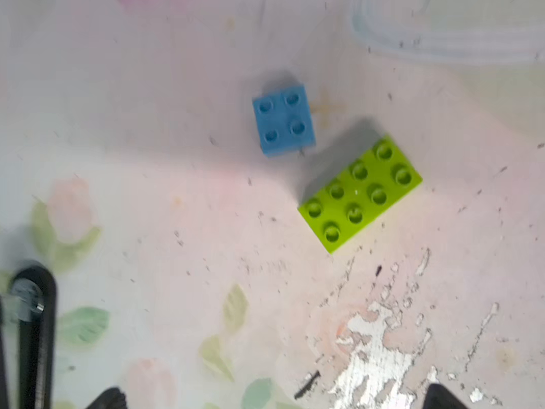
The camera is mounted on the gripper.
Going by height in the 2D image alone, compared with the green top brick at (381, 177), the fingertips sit lower.
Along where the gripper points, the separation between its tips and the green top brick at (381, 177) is 4.7 in.
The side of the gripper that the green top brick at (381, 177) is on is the right.
